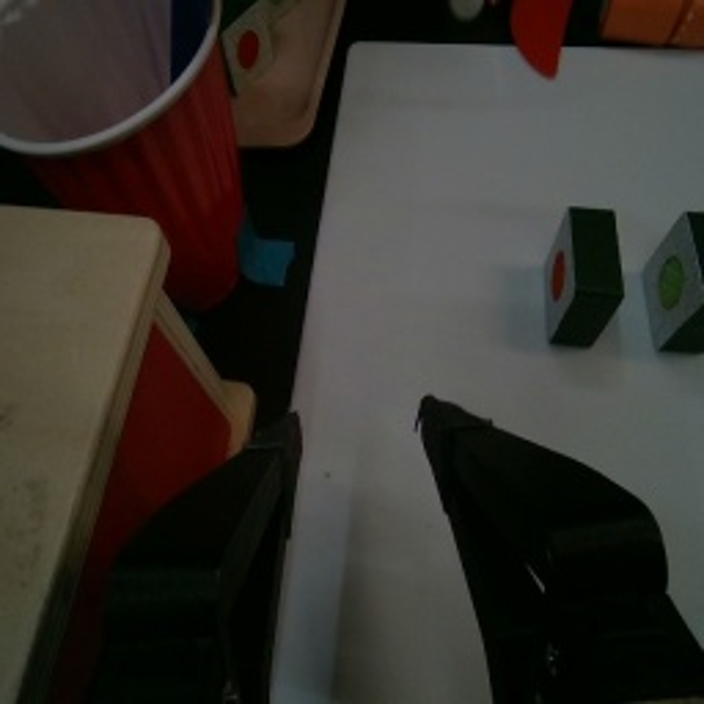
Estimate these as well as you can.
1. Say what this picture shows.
Two dark gripper fingers reach over a white board with small blocks on it, beside a cup and a wooden object.
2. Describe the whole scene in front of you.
Your two black gripper fingers are open above a white board, with two dark green and white blocks standing on its right side, one marked with a red-orange spot and the other with a green spot. To the left are a red cup with a white rim, a pale wooden object with a red side, and a piece of blue tape on a dark surface. Part of a tray holding another block with a red spot is at the top, and red and orange objects sit along the far edge.
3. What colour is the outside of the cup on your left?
Red
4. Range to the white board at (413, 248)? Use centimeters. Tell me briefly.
Looks like 23.2 centimetres.
